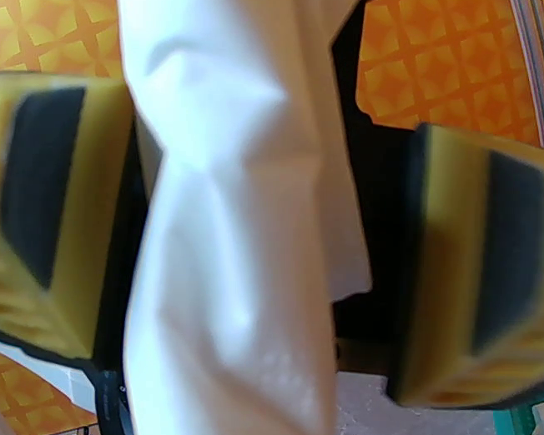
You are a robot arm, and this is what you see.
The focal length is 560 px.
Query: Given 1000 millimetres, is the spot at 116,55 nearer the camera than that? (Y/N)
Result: Y
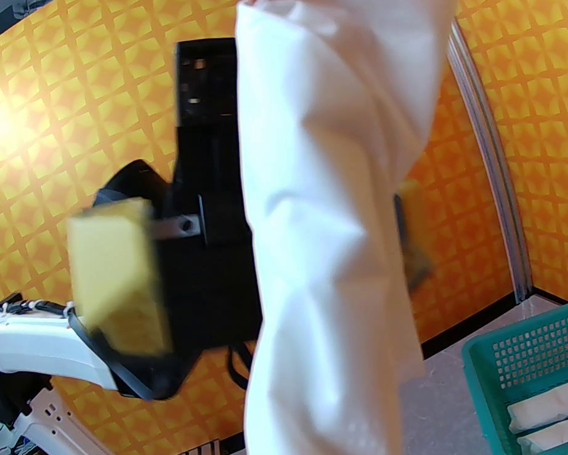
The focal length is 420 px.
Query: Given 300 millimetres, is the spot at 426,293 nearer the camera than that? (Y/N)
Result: N
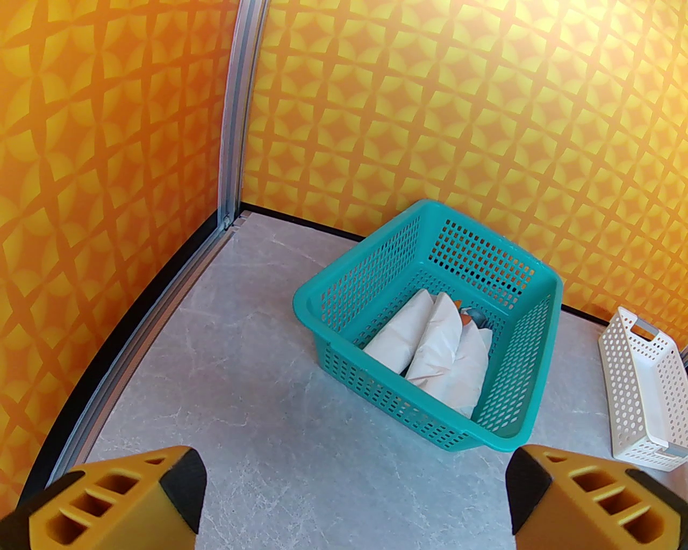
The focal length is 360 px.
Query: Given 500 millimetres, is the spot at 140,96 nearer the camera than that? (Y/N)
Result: Y
